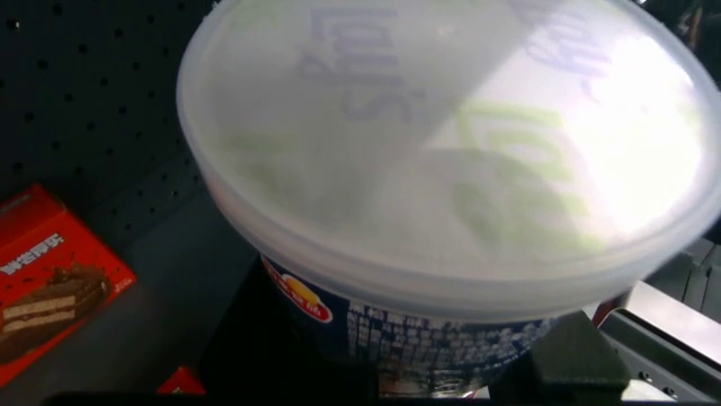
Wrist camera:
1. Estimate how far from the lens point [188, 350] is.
11.3 in.
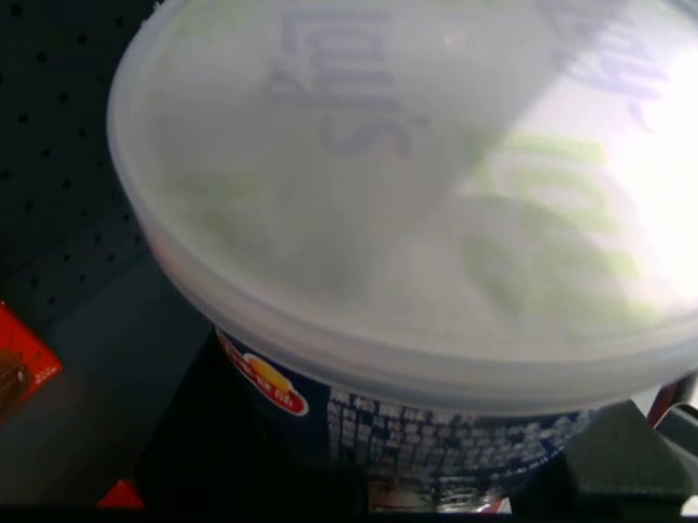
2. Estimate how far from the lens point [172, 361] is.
12.7 in.
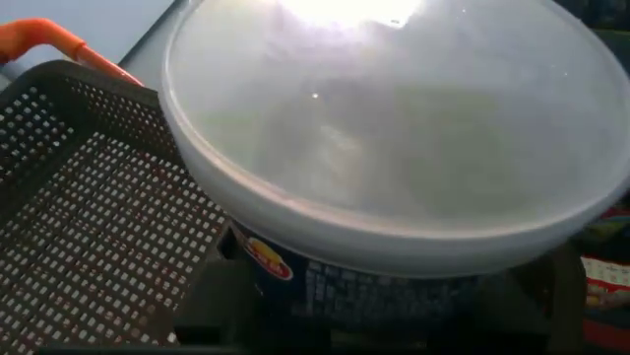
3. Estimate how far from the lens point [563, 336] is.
7.5 in.
